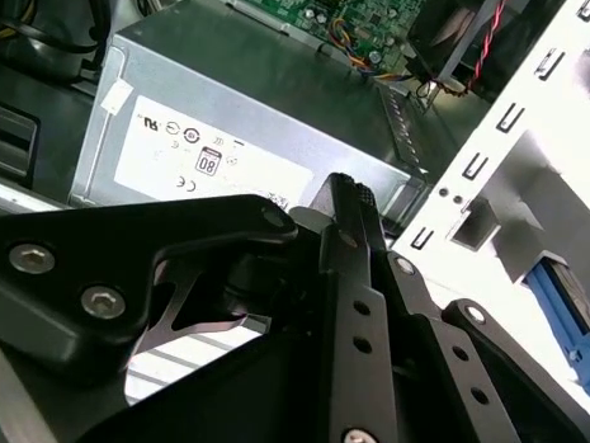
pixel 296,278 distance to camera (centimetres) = 11.4
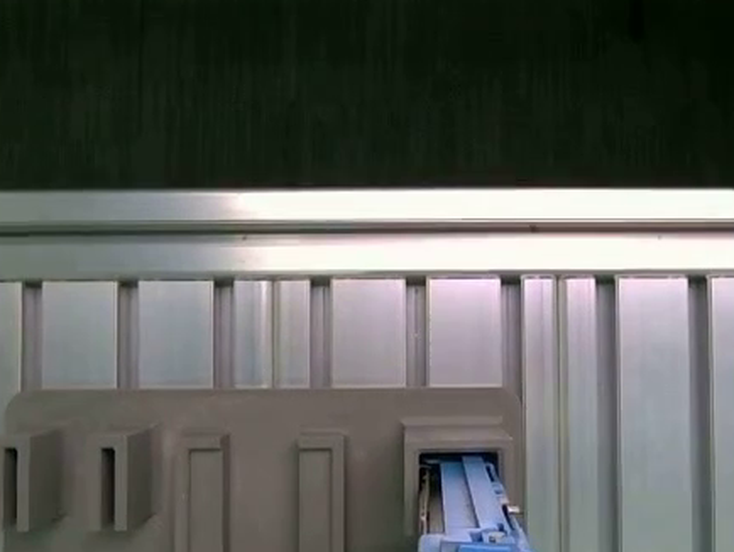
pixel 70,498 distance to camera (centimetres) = 27.0
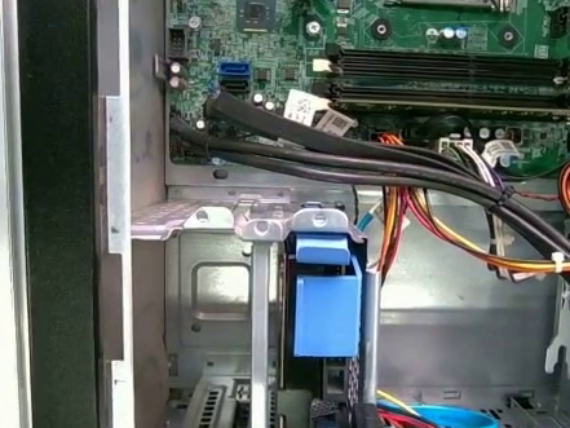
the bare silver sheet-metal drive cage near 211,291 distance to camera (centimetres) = 31.7
